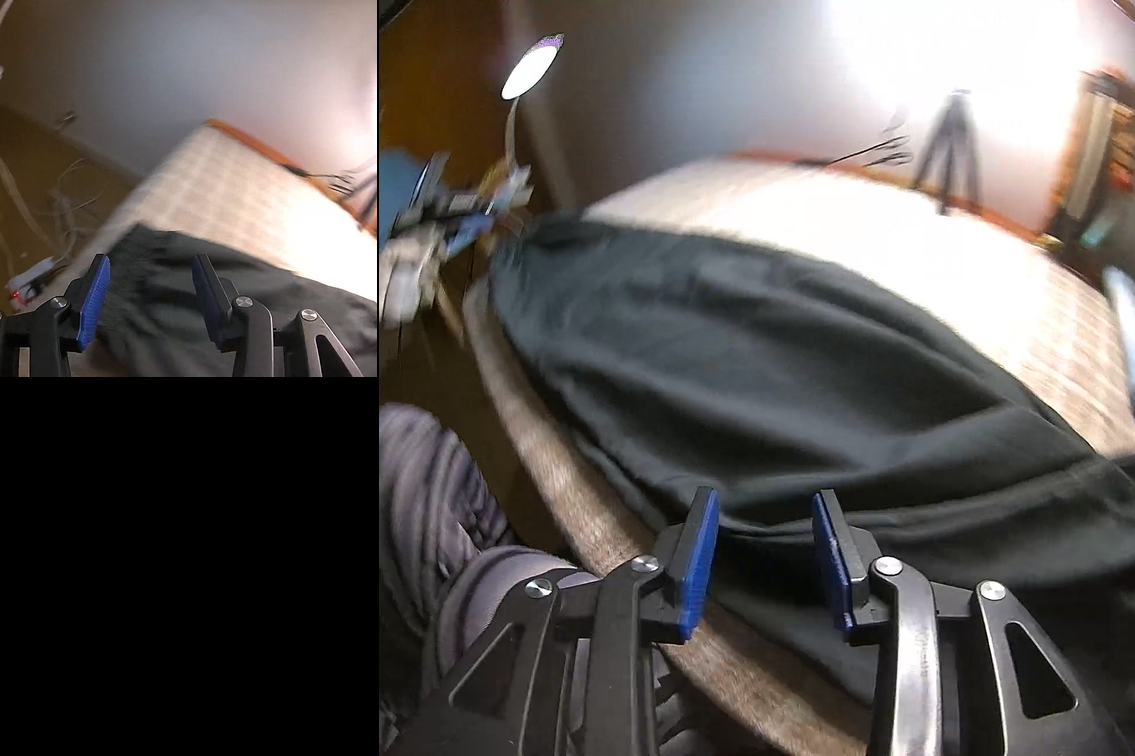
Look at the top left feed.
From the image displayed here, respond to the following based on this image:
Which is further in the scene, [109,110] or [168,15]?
[109,110]

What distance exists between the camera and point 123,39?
0.509 metres

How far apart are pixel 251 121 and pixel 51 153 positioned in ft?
2.282

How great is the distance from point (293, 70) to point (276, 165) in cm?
22.7

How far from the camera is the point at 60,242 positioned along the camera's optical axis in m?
0.523

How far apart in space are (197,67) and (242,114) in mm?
159

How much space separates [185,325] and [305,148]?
496 mm

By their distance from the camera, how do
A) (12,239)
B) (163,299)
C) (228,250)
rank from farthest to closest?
(12,239)
(228,250)
(163,299)

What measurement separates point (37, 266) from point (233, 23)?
2.299 feet

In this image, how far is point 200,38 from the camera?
1.495 ft

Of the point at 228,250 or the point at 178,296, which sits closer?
the point at 178,296

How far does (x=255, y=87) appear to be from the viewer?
1.570ft

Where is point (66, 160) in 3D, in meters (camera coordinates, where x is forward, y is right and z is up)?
(0.735, -0.443, 0.110)

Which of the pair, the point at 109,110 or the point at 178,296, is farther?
the point at 109,110

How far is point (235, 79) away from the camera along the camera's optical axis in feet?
1.597

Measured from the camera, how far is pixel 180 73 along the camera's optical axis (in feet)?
1.712

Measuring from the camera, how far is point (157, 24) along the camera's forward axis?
0.462m

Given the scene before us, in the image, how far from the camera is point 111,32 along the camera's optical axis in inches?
19.81

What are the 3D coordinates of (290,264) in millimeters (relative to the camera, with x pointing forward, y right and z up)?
(302, 157, -109)

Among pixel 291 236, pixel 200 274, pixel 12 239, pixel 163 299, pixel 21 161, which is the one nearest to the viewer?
pixel 200 274

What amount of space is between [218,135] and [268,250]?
0.274 metres

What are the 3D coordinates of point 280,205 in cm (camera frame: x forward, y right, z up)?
(37.9, 16.5, -2.8)

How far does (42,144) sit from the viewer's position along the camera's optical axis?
28.99 inches
